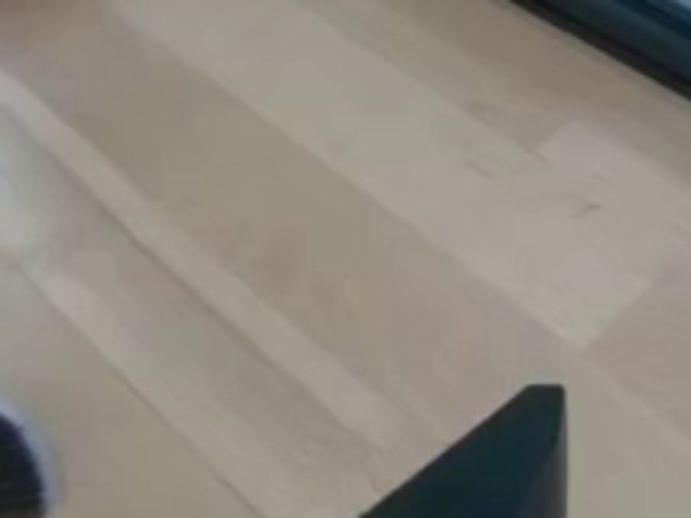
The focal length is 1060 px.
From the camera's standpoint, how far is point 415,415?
0.307 meters

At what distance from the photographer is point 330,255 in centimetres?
35.2

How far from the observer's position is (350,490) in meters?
0.298

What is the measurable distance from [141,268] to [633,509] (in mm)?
180

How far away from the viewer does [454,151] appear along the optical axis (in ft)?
1.203

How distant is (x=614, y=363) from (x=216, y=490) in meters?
0.116

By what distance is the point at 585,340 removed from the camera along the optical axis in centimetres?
30.7

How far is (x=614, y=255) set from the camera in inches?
12.73

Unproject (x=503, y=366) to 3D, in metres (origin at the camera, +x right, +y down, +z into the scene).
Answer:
(0.046, 0.031, 0.309)

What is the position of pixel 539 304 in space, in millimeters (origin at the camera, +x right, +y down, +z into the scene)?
(59, 14, 319)

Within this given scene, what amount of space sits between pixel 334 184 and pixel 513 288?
3.10 inches

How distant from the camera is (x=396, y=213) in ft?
1.168

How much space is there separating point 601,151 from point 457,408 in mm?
106

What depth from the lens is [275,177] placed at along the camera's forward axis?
14.92 inches

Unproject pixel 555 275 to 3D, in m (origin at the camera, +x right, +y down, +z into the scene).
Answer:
(0.065, 0.005, 0.325)

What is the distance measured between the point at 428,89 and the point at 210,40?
0.094m

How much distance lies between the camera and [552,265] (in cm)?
32.7
